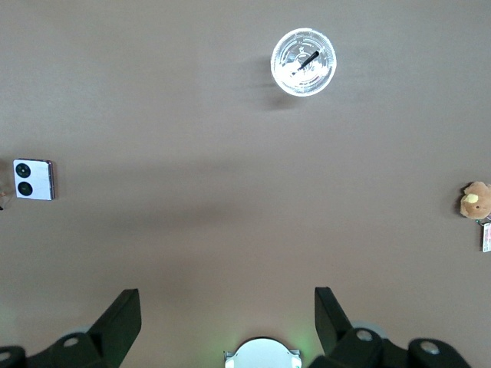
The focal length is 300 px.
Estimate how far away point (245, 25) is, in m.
0.56
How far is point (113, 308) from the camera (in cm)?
12.8
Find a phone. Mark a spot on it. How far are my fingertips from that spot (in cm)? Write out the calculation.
Where the fingertips would meet: pixel (227, 293), depth ~ 16.4 cm
Phone: pixel (34, 179), depth ~ 62.3 cm
Forward = object depth - fingertip depth = 62.3 - 16.4 = 45.9 cm
Right of the fingertips ~ -44.1 cm
Down from the fingertips ~ -7.1 cm
Distance = sqrt(forward**2 + right**2 + down**2) = sqrt(45.9**2 + (-44.1)**2 + (-7.1)**2) = 64.0 cm
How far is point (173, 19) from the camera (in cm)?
56.0
